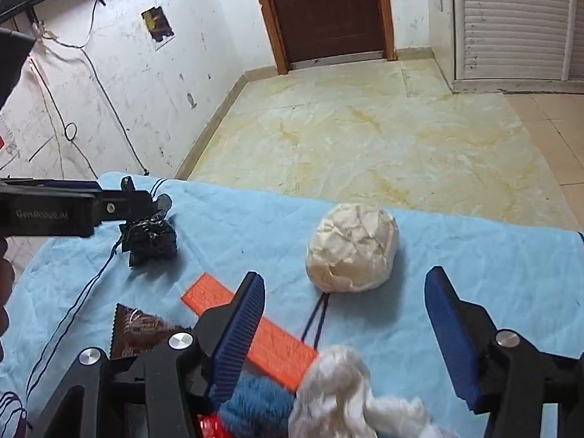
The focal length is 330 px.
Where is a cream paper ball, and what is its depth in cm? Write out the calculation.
Pixel: (351, 248)
Endpoints: (352, 203), (352, 292)
Size in the image = 292 - 203 = 89 px
True size: about 4.9 cm
Depth = focal length * true size / size in the image = 330 * 4.9 / 89 = 18.2 cm
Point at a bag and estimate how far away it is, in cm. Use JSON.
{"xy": [152, 240], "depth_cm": 20.4}
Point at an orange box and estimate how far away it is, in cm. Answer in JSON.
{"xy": [284, 354], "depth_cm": 14.0}
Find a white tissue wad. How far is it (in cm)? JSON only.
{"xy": [355, 412], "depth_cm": 11.4}
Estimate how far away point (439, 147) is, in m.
1.461
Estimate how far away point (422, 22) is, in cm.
205.1
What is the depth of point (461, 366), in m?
0.075
